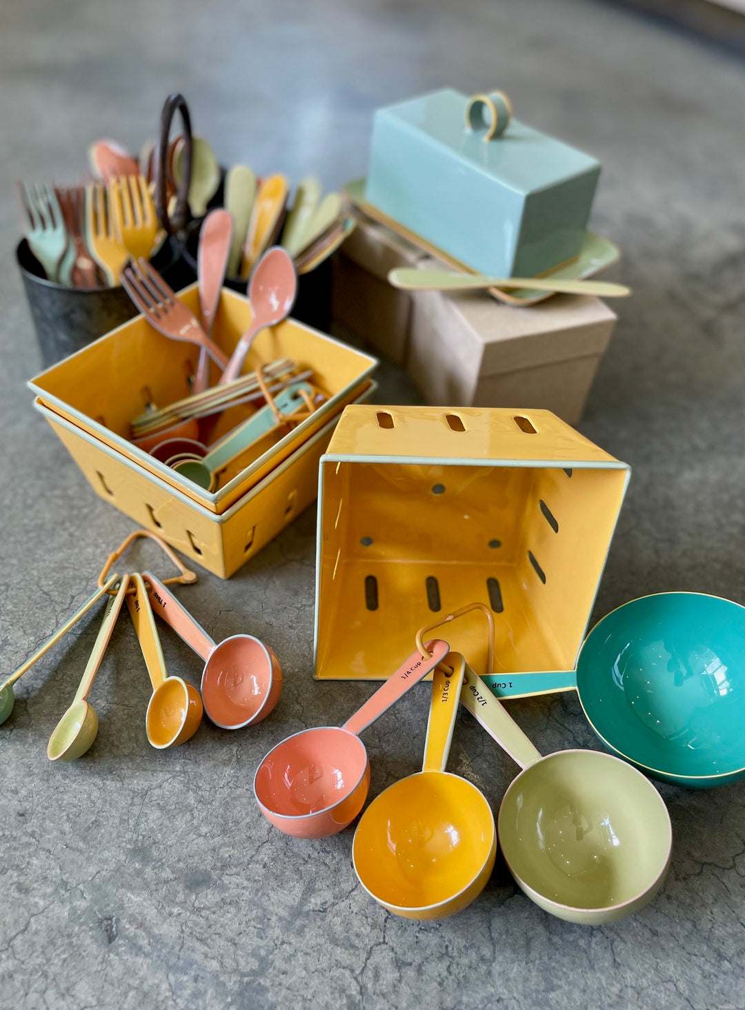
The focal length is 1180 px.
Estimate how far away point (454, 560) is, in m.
0.638
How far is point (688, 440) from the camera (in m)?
0.729
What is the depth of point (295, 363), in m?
0.656
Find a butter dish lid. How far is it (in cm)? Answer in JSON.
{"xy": [497, 152], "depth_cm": 67.0}
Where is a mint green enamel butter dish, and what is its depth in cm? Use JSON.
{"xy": [480, 183], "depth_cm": 65.6}
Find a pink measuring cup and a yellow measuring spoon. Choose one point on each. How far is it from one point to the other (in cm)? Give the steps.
Pink measuring cup: at (330, 762), depth: about 53.2 cm
Yellow measuring spoon: at (429, 826), depth: about 51.7 cm
Offset in the image plane: about 5.0 cm
Depth offset = 53.2 - 51.7 = 1.5 cm
Total distance = sqrt(offset in the image plane^2 + depth offset^2) = sqrt(5.0^2 + 1.5^2) = 5.2 cm
